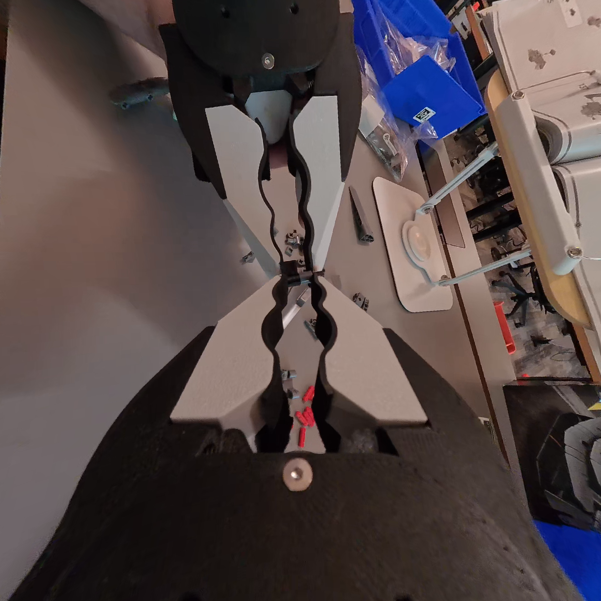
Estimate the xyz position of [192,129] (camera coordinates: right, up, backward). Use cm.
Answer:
(-5.2, 8.2, -12.1)

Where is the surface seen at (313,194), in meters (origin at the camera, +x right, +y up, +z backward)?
(0.007, 0.059, -0.140)

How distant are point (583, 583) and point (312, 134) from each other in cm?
53.4

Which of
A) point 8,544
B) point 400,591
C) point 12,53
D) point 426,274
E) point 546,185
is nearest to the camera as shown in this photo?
point 400,591

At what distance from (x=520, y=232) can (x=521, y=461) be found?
482.9 cm

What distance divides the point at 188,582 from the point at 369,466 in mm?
34

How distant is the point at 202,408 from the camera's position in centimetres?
6.5

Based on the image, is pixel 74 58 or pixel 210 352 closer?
pixel 210 352

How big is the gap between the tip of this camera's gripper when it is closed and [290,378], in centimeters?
11.7

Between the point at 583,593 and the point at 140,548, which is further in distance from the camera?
the point at 583,593

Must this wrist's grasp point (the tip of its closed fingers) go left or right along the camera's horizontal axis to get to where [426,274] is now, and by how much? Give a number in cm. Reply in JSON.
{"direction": "right", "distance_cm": 21.2}

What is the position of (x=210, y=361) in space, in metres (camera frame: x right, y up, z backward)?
(-0.028, -0.019, -0.079)

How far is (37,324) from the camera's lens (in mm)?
147

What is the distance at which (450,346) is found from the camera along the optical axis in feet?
1.372

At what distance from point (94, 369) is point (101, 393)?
0.050 feet

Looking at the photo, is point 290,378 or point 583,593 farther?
point 583,593

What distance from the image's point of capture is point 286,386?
0.227 metres

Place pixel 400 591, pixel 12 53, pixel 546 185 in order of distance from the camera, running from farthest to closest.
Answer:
pixel 546 185 → pixel 12 53 → pixel 400 591

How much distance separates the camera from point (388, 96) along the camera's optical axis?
1.496 feet

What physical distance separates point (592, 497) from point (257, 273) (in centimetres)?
60.0

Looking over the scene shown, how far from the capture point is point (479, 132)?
373.7 centimetres

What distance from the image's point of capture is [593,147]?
9.80 inches

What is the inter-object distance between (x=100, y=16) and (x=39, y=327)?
26.5 centimetres

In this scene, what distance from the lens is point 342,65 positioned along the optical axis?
12.4 centimetres

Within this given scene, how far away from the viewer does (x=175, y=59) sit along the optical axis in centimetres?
11.3

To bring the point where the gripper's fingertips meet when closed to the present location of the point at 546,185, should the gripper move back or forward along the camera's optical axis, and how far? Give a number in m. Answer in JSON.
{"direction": "forward", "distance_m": 0.102}

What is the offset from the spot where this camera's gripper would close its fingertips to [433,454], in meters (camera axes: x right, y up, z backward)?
(0.029, -0.049, 0.096)
